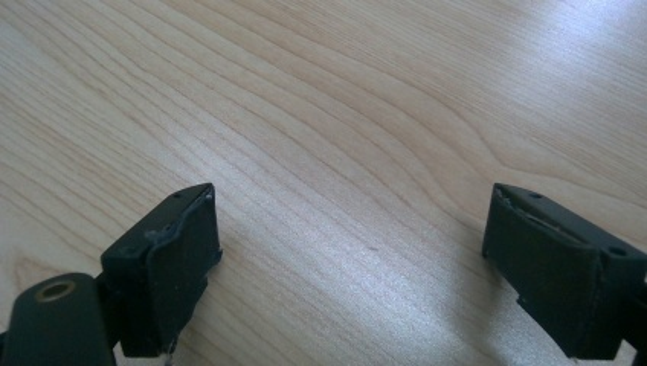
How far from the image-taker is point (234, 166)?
0.12 m

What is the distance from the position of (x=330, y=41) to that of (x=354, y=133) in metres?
0.05

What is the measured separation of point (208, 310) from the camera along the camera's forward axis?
0.10 m

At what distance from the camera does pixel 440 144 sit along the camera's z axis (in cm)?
12.2

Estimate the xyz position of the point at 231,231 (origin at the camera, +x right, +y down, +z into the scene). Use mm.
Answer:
(-29, 15, 106)

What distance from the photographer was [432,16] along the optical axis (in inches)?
6.15

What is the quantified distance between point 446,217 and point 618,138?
78mm

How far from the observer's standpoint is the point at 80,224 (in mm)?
106

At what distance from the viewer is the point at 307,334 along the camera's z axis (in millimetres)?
92

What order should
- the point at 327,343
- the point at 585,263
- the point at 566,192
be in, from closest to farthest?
the point at 585,263 < the point at 327,343 < the point at 566,192

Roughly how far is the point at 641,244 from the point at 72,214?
0.601ft

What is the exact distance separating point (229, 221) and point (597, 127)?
0.462ft

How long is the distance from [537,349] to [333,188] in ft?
0.24

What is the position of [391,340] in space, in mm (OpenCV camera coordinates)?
(19, 44, 91)

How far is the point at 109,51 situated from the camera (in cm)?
14.4

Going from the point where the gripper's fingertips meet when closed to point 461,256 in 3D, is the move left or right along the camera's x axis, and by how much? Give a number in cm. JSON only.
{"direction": "right", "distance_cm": 3.4}

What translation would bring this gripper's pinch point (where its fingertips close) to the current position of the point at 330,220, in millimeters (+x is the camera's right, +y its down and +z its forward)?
(-6, 6, -5)

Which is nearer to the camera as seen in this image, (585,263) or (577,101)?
(585,263)

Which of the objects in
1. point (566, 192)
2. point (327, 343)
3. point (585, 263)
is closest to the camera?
point (585, 263)

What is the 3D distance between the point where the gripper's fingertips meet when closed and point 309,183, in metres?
0.01

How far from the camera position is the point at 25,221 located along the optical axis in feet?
0.35

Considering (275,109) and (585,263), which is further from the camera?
(275,109)

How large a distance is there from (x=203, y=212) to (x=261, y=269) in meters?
0.03

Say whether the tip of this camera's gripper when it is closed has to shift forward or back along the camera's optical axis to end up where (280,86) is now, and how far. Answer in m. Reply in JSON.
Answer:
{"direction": "forward", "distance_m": 0.022}

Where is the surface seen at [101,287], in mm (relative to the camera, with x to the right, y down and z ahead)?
(-42, 20, 62)

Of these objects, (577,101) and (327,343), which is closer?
(327,343)

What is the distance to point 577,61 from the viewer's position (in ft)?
0.47
